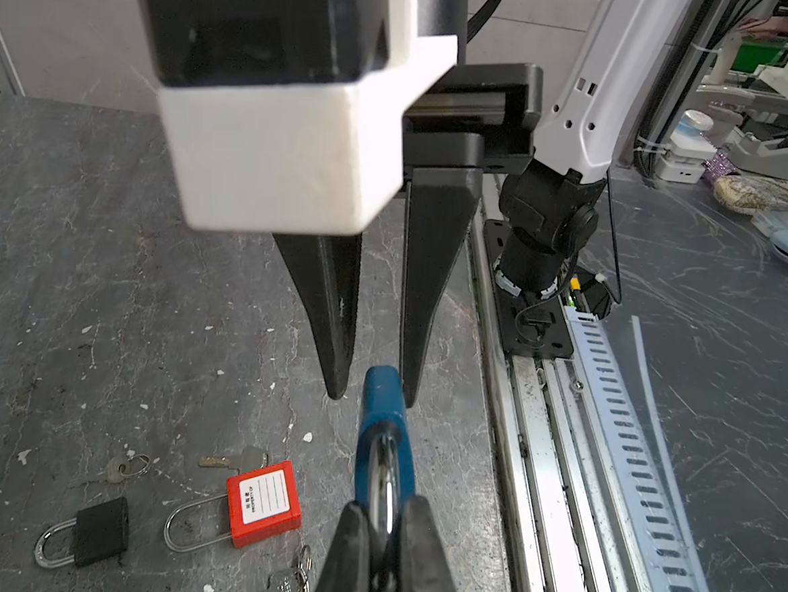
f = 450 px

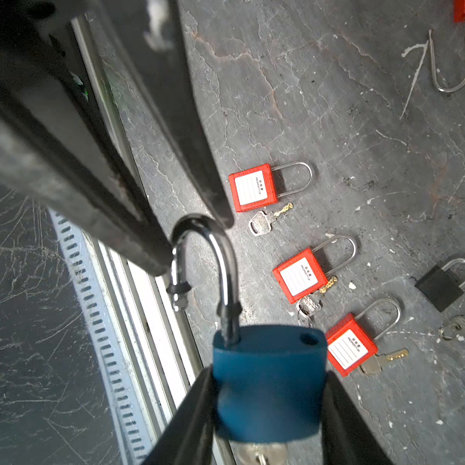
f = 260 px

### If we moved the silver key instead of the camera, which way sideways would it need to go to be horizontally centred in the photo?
left

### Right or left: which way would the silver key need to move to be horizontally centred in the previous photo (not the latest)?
right

